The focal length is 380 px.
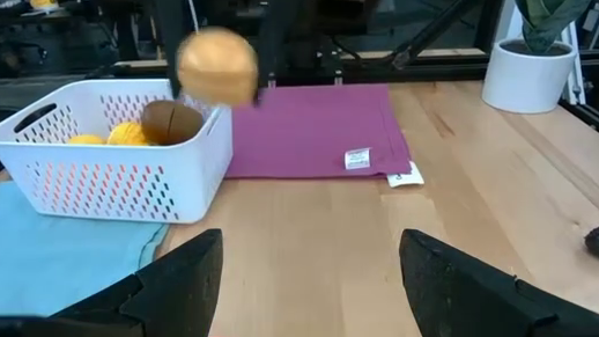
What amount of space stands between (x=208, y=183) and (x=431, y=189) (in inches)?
8.39

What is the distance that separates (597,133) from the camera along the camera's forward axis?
45.9cm

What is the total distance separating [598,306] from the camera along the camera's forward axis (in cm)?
25.5

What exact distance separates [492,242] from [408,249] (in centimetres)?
24.4

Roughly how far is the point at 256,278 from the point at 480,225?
19.5 centimetres

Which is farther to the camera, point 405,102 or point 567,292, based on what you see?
point 405,102

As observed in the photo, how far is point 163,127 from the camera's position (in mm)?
369

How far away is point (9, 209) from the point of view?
1.143ft

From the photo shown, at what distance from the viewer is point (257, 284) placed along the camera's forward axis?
0.896 feet

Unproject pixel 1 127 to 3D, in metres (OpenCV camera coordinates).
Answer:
(-0.262, -0.036, 0.314)

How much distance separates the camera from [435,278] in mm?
87

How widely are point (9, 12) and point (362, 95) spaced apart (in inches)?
70.30

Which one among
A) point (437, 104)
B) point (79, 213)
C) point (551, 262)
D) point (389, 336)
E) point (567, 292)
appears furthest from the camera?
point (437, 104)

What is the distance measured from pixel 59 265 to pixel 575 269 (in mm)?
396

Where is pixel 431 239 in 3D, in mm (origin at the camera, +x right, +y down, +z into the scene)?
(35, 19, 100)

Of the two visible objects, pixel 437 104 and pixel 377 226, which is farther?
pixel 437 104

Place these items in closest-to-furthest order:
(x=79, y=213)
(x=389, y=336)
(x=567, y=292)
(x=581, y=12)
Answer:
(x=389, y=336)
(x=567, y=292)
(x=79, y=213)
(x=581, y=12)

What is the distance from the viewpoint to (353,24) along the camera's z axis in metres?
0.252

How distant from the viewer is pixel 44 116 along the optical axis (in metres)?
0.364

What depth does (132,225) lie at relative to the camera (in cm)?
32.4

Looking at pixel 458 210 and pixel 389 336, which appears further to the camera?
pixel 458 210

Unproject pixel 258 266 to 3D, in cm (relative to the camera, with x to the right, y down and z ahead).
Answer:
(-3.2, 7.7, 28.8)

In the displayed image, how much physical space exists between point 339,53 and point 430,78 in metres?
0.154
